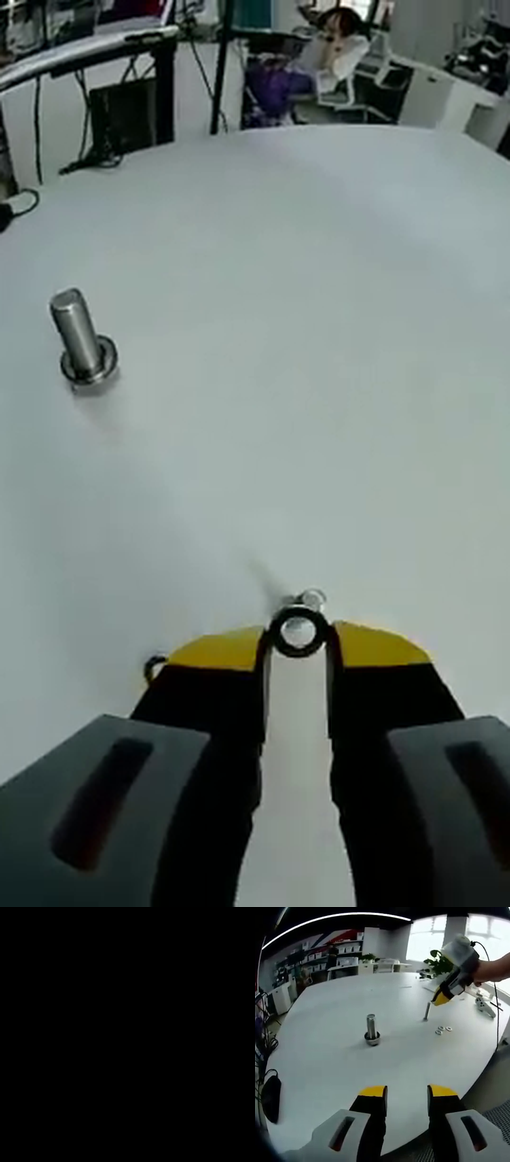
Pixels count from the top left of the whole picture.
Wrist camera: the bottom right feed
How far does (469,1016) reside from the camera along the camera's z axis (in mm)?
382

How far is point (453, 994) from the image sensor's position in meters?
0.224

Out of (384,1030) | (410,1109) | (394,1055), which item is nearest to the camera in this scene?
(410,1109)

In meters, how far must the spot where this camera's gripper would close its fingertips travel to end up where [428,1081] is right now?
0.089

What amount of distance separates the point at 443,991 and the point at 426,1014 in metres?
0.101

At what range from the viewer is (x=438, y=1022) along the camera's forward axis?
33.6 cm

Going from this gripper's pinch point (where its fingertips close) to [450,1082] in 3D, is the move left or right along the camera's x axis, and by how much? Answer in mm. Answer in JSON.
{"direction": "right", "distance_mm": 103}

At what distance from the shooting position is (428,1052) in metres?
0.236

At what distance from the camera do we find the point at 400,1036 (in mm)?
281

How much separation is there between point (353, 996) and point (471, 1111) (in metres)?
0.563

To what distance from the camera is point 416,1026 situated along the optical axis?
1.027ft

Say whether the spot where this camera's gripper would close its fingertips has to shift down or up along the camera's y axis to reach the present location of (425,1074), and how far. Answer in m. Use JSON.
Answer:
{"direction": "down", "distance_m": 0.024}

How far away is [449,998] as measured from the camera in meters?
0.236

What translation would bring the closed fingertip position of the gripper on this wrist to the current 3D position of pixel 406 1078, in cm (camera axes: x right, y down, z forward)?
(1.9, 2.7, 6.9)

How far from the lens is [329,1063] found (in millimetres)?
218

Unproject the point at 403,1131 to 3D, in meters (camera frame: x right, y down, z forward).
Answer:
(0.021, 0.141, 0.116)

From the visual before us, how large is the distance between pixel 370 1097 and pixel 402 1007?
36.8cm

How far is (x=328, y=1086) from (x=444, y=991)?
33.3 cm

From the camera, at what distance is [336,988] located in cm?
63.8

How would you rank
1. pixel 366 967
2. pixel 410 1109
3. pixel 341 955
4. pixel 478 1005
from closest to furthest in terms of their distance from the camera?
pixel 410 1109
pixel 478 1005
pixel 366 967
pixel 341 955

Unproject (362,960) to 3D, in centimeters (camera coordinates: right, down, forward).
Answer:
(-73.6, -228.2, 294.6)

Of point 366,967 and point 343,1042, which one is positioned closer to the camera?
point 343,1042

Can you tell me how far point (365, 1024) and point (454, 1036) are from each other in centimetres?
26.1

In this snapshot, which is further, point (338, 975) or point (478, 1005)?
point (338, 975)

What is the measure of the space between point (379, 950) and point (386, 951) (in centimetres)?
34.0

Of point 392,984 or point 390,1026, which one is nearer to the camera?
point 390,1026

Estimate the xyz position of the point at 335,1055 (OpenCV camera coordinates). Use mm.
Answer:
(-109, 45, 237)
